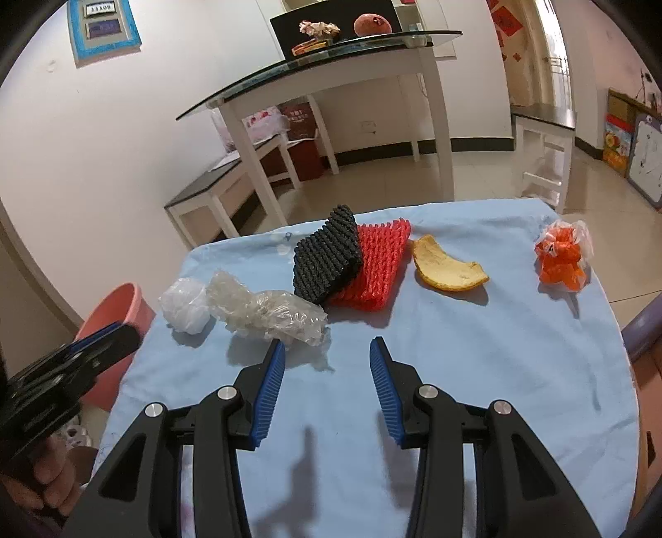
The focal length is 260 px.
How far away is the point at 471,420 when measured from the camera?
69 millimetres

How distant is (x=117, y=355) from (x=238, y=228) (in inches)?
62.02

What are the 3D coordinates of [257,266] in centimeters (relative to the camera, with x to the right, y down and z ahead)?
(-8.8, -1.8, 30.5)

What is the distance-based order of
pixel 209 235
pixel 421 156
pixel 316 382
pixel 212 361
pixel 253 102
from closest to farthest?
pixel 316 382
pixel 212 361
pixel 253 102
pixel 209 235
pixel 421 156

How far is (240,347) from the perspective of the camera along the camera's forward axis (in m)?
0.224

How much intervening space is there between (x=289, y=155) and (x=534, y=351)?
1840mm

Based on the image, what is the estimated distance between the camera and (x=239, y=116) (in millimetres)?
642

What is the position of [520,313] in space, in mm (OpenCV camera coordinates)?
(150, 26, 157)

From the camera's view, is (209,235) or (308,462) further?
(209,235)

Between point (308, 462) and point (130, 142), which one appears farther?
point (130, 142)

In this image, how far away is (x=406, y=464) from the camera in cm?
11.7

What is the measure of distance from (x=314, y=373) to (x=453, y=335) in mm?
108

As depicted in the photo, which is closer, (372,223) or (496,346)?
(496,346)

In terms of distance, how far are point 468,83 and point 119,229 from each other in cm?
224.3

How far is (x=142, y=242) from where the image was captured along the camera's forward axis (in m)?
0.894

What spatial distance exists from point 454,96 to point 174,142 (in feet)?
5.986

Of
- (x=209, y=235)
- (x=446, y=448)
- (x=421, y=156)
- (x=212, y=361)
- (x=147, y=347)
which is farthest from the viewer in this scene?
(x=421, y=156)

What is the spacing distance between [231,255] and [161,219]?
0.981 metres

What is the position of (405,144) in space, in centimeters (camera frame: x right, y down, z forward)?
(56.9, -101.3, 163.7)

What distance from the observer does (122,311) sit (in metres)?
0.369

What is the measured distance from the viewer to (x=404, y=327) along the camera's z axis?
18.9cm

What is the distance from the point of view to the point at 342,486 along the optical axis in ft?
0.381

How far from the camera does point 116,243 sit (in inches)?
29.91
